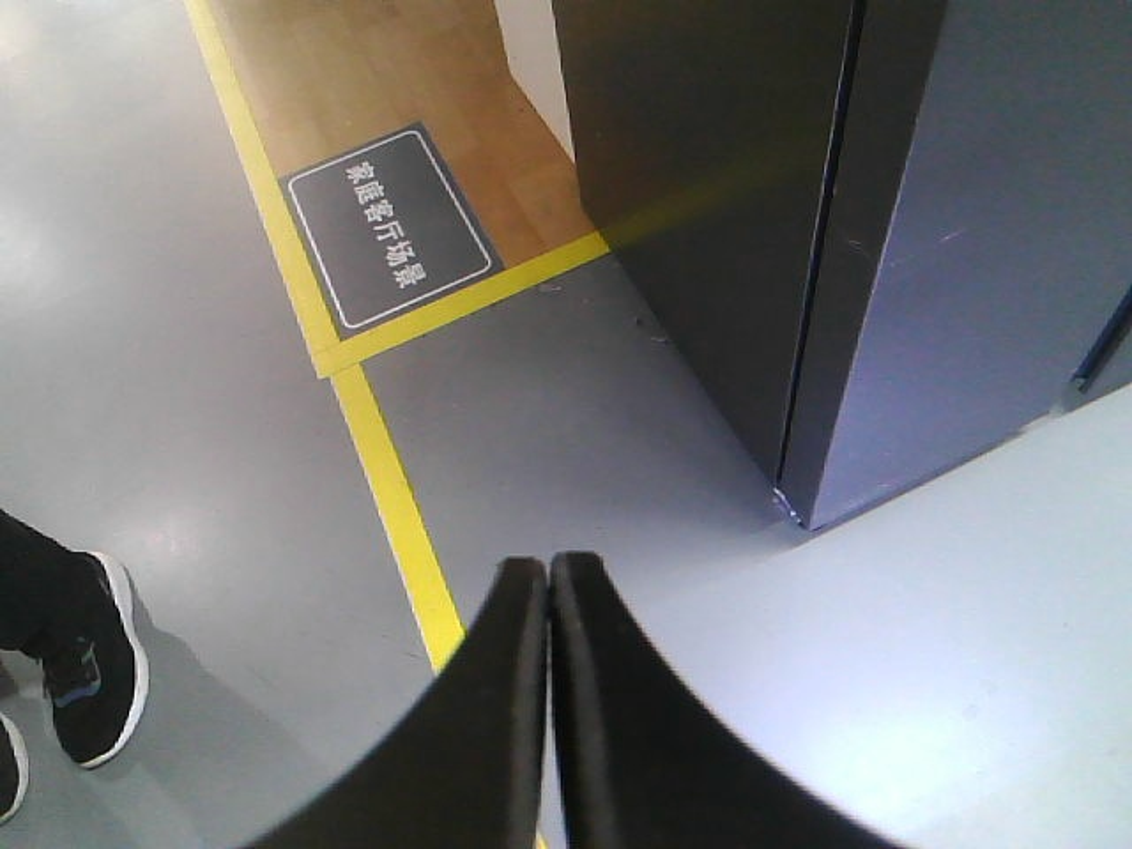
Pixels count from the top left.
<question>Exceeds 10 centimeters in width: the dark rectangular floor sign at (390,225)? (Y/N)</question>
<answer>Y</answer>
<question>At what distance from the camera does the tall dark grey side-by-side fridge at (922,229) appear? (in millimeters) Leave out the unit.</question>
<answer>652</answer>
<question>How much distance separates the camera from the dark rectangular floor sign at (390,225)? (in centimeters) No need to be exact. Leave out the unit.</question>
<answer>153</answer>
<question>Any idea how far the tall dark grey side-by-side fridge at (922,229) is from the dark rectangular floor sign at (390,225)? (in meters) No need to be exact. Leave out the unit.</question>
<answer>1.05</answer>
